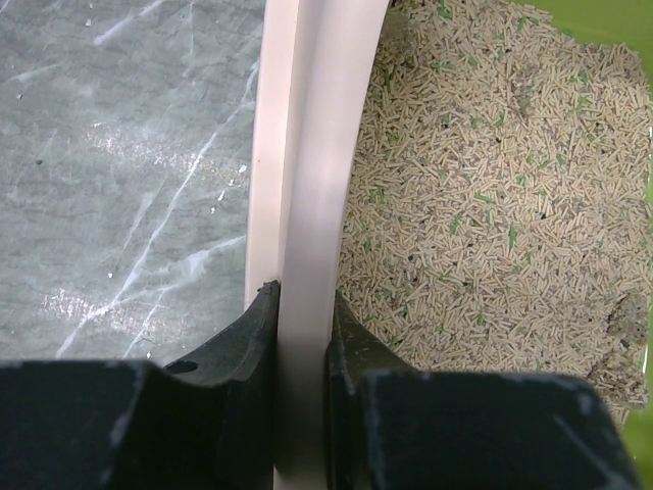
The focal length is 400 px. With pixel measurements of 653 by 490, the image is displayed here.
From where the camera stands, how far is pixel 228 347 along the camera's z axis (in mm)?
87

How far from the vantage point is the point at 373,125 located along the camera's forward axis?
0.735 ft

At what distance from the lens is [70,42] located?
0.695 ft

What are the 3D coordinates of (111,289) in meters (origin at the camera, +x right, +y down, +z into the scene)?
(-0.119, 0.023, 0.222)

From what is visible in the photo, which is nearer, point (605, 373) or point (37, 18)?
point (37, 18)

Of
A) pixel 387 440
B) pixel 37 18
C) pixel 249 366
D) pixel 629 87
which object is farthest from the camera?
pixel 629 87

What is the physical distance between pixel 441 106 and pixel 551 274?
122 millimetres

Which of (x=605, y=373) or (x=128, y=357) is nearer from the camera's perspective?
(x=128, y=357)

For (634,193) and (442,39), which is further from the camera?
(634,193)

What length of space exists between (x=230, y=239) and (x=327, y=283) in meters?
0.151

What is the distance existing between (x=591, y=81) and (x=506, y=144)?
6.8 cm

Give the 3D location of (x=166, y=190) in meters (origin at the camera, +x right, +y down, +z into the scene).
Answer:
(-0.089, -0.032, 0.223)

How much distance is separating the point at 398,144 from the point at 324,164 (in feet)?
0.502

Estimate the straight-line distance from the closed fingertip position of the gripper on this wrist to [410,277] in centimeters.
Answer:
9.7

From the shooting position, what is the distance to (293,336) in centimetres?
9.3

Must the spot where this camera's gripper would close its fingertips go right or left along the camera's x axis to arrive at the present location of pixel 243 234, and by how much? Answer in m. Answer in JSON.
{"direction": "left", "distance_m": 0.041}

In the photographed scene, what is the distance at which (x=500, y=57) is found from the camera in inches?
9.15

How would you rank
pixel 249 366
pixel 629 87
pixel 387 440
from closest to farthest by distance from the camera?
pixel 387 440 < pixel 249 366 < pixel 629 87

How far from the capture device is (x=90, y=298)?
220 mm

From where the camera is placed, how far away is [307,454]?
3.95 inches

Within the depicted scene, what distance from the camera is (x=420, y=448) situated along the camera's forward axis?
0.030m

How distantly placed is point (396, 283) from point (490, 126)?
0.108 metres

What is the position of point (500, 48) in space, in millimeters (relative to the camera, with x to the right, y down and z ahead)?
(103, -117, 232)

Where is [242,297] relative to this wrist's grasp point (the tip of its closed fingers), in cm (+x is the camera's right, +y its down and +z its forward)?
(-4.2, 1.1, 8.4)

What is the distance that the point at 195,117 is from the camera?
0.224m

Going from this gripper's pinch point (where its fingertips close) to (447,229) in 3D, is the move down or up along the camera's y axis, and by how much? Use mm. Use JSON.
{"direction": "up", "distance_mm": 28}

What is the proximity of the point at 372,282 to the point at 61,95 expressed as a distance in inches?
7.77
